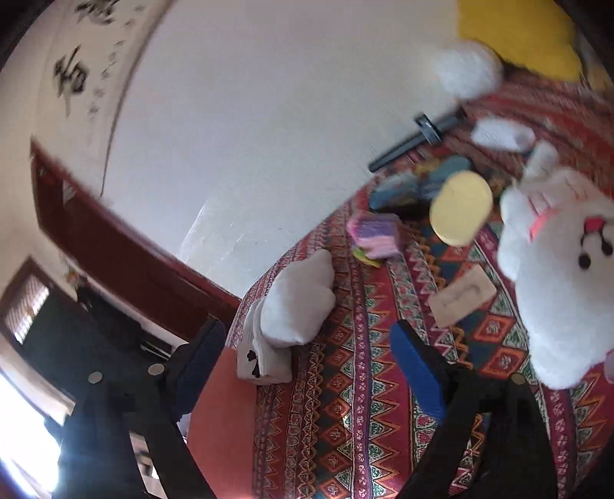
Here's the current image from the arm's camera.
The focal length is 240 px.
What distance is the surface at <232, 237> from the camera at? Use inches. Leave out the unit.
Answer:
35.0
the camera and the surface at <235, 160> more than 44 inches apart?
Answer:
No.
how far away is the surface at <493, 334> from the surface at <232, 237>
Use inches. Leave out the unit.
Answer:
34.2
